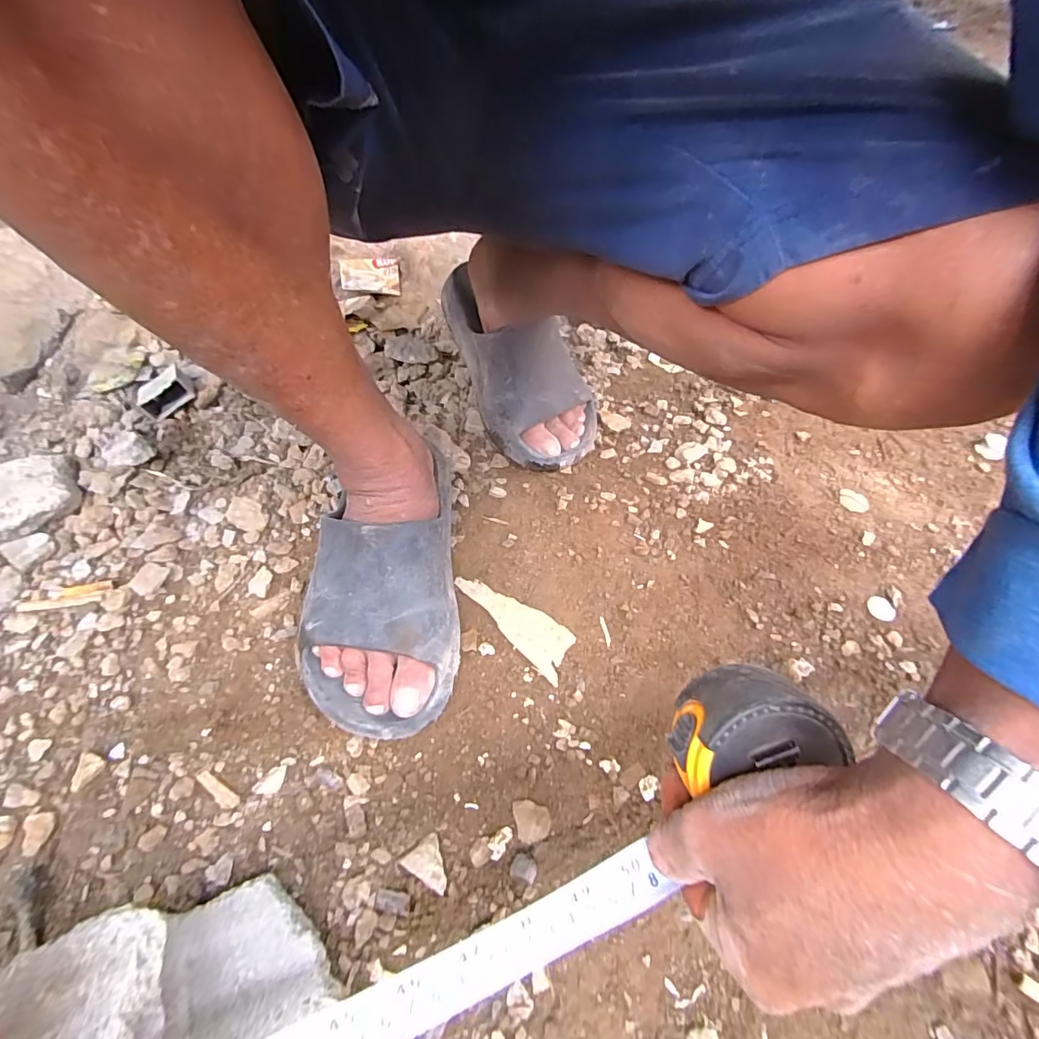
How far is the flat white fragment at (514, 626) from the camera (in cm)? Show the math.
Edge pixels: (455, 579), (558, 683)
True size ≈ 12.0 cm
Size in pixels = √((558 - 455)² + (683 - 579)²) = 146 px
Focal length ≈ 500 px
Depth = focal length · true size / size in pixels = 500 · 12.0 / 146 = 41.1 cm
